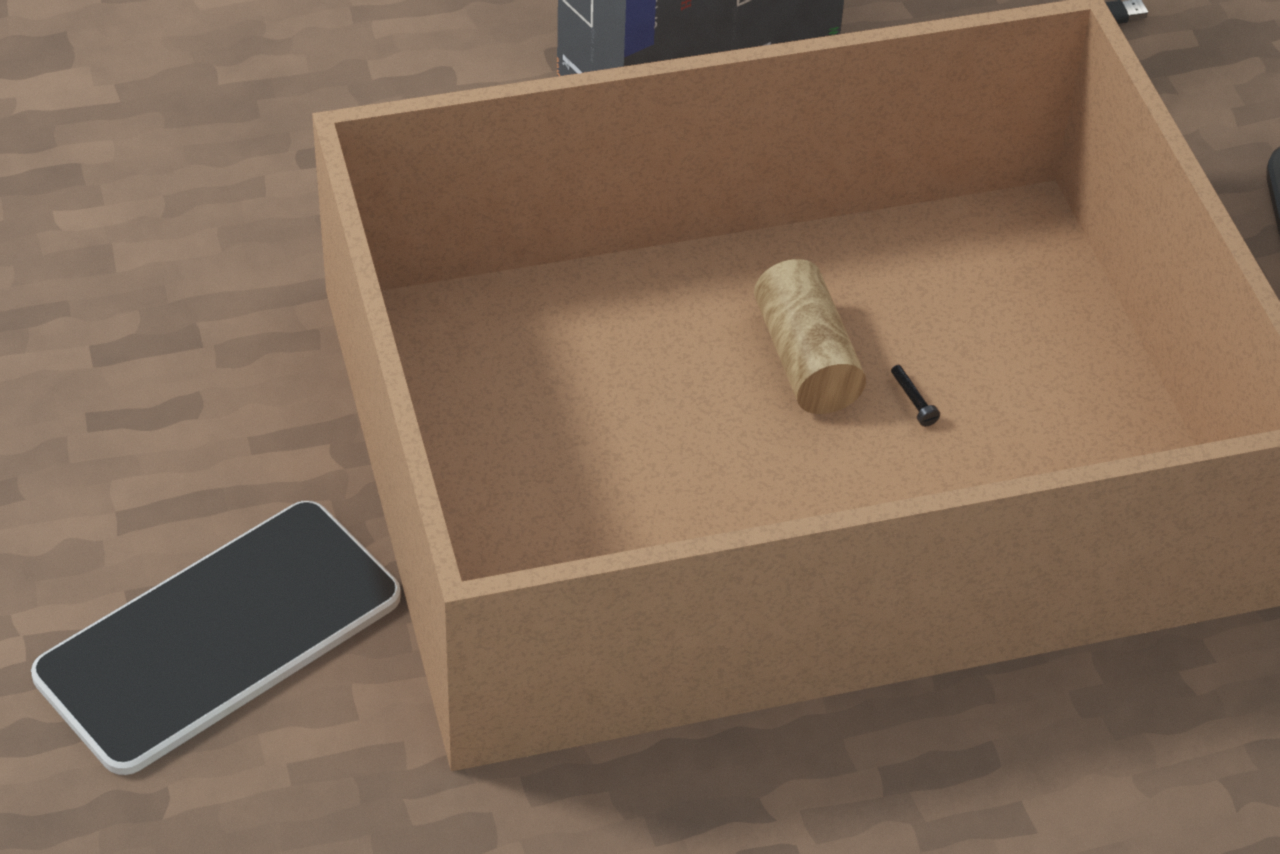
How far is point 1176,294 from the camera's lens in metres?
1.283

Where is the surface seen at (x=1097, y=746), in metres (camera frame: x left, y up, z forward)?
(-0.203, -0.141, 1.176)

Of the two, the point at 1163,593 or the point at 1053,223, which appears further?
the point at 1053,223

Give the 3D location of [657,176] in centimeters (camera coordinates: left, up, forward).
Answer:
(-0.9, 12.6, 133.4)

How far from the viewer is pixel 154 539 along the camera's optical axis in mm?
1236

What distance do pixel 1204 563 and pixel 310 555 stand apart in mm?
406

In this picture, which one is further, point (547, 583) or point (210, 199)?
point (210, 199)

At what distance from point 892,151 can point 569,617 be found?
1.256ft

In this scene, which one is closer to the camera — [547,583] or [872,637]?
[547,583]

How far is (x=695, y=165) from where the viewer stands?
4.381 ft

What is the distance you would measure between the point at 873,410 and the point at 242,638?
329 millimetres

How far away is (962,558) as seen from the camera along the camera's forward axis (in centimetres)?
113.7

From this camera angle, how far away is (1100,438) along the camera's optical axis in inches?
50.90

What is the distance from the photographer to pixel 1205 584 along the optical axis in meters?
1.202

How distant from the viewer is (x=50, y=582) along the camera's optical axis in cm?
121.7

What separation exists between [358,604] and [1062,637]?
1.048ft

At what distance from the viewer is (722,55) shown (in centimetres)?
129.4
